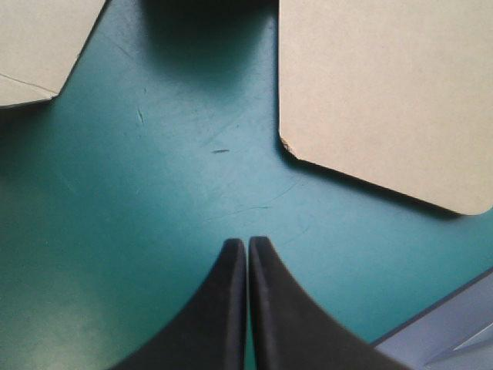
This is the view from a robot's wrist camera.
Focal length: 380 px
The box at 385,101: still ahead of the fingertips after they advance 7 cm in the direction they face? Return a boolean.
=> true
Tell me how to nudge the arm so it's aiming right at the box at 385,101.
=> right: 8.6 cm, up: 2.6 cm
